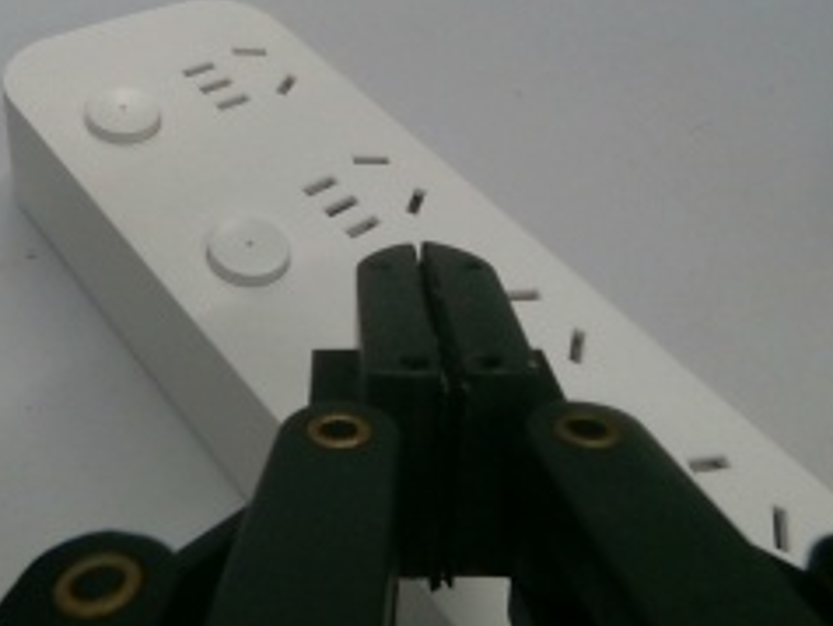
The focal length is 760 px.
Looking at the picture, what's the actual width of the round button seen at x=243, y=246 in mm? Roughly is fine. Reply in plain English.
The round button seen at x=243, y=246 has a width of 14 millimeters.

